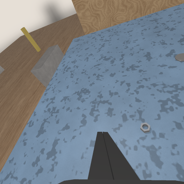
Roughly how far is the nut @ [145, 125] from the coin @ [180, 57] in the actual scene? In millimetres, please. approx 132 millimetres
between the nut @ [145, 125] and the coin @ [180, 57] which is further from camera The coin sits farther back.
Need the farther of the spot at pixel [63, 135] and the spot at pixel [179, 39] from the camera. The more distant is the spot at pixel [179, 39].
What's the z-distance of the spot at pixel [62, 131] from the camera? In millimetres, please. About 170 millimetres.
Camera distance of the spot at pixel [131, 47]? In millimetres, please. Approximately 250 millimetres.
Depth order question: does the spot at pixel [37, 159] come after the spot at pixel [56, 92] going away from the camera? no
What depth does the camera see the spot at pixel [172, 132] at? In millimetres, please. Depth: 120 millimetres.
